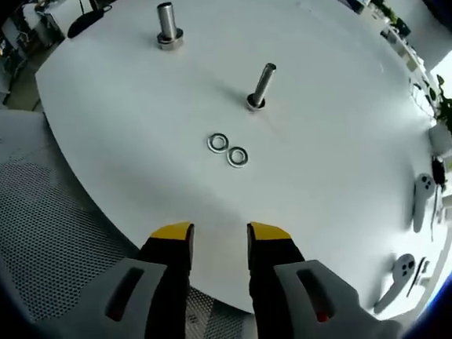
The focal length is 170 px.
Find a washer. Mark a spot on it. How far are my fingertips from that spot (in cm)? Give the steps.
Where the fingertips would meet: at (226, 218), depth ≈ 12.8 cm
Washer: at (219, 150), depth ≈ 15.4 cm
Forward = object depth - fingertip depth = 15.4 - 12.8 = 2.6 cm
Right of the fingertips ≈ -0.5 cm
Down from the fingertips ≈ -5.6 cm
Straight-line distance = sqrt(forward^2 + right^2 + down^2) = sqrt(2.6^2 + (-0.5)^2 + (-5.6)^2) = 6.2 cm
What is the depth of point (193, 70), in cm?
18.1
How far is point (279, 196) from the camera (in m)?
0.14
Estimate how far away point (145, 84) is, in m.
0.17
